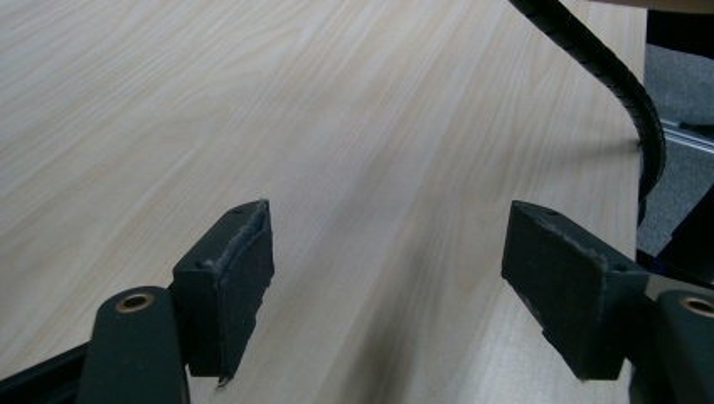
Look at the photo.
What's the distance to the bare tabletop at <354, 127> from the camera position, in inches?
8.4 inches
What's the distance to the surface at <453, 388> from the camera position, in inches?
5.4 inches
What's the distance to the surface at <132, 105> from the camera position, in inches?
8.7 inches
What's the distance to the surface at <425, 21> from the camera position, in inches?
10.9 inches
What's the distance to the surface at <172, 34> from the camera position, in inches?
10.3 inches
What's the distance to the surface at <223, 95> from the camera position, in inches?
8.9 inches
